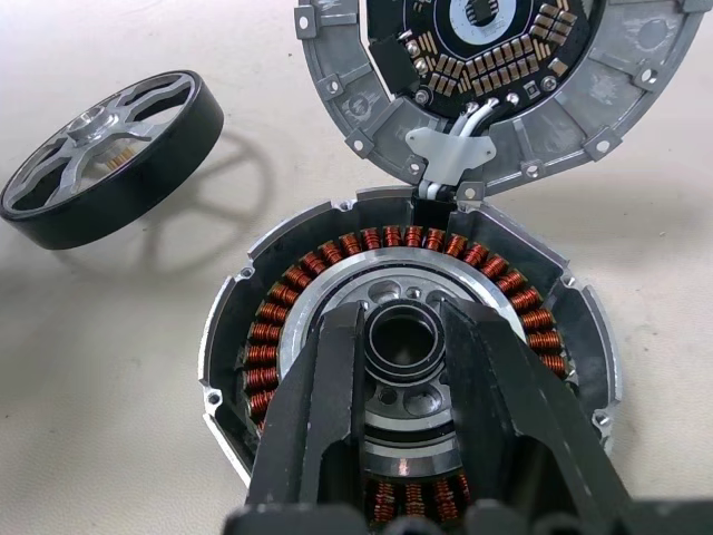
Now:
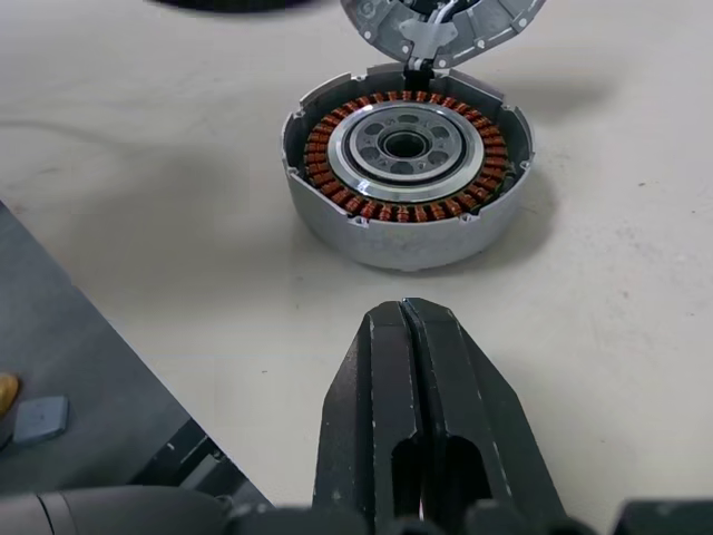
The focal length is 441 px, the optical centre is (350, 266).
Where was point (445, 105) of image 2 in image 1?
[470, 261]
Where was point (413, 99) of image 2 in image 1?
[423, 246]
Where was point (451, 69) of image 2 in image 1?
[484, 203]
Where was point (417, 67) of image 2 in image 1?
[431, 195]
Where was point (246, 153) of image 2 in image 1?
[187, 292]
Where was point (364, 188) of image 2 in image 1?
hidden
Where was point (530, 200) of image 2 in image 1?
hidden
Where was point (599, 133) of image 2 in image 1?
[704, 290]
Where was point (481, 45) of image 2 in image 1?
[533, 172]
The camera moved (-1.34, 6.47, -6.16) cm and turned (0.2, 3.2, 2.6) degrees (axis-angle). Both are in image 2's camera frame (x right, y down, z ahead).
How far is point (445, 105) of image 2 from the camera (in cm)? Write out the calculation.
Same point in image 1: (470, 261)
Lens distortion: small
Corrected for the turn = (470, 261) rotated by (-0.2, -3.2, -2.6) degrees = (444, 258)
Shift in y = 258 - 105 = 153 px
Pixels from centre = 258 - 266 = -8 px
Depth = (focal length * move down - pixels from centre * move ahead) / shift = (441 * 6.47 - (-8) * (-6.16)) / 153 = (2853.27 - 49.28) / 153 = 2803.99 / 153 = 18.3 cm
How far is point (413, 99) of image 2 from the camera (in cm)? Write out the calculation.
Same point in image 1: (423, 246)
Lens distortion: small
Corrected for the turn = (423, 246) rotated by (-0.2, -3.2, -2.6) degrees = (397, 245)
Shift in y = 245 - 99 = 146 px
Pixels from centre = 245 - 266 = -21 px
Depth = (focal length * move down - pixels from centre * move ahead) / shift = (441 * 6.47 - (-21) * (-6.16)) / 146 = (2853.27 - 129.36) / 146 = 2723.91 / 146 = 18.7 cm
